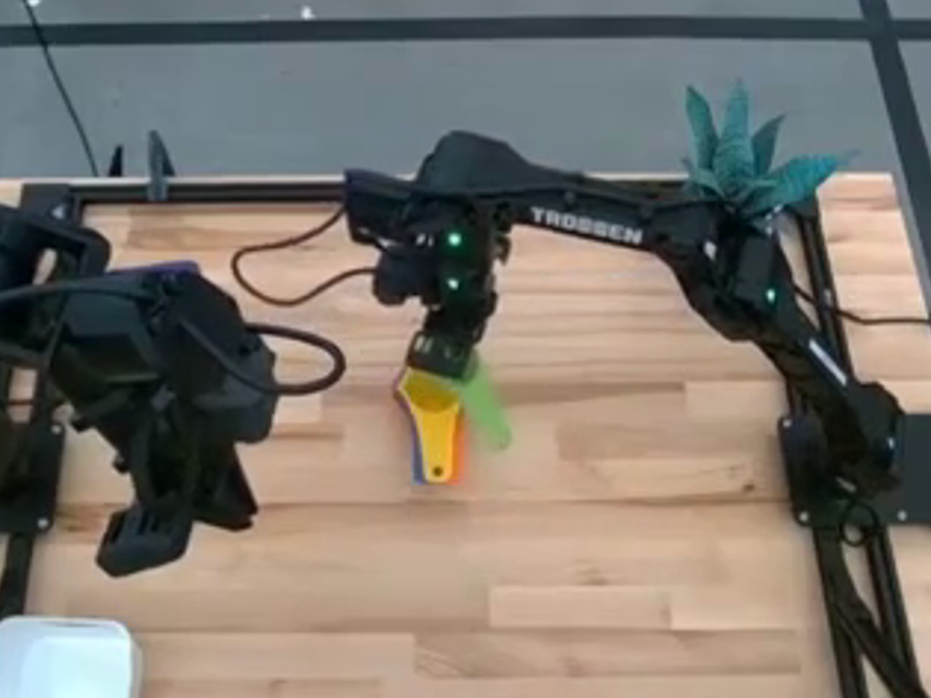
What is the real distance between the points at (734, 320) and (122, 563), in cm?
50.8
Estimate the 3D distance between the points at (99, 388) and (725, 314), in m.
0.492
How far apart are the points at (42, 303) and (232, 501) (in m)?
0.193
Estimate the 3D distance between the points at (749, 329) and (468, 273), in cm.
24.7
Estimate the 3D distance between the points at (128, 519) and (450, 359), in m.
0.390
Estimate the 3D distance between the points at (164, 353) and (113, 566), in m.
0.143
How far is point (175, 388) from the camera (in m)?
0.555
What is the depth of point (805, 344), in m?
0.822
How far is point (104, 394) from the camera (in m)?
0.536
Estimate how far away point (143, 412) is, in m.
0.550
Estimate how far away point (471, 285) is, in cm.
87.5
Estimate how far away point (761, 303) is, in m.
0.754
